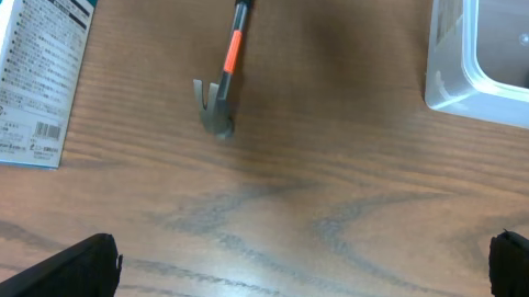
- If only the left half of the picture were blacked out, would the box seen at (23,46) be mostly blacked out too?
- yes
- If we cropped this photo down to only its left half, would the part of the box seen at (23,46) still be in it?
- yes
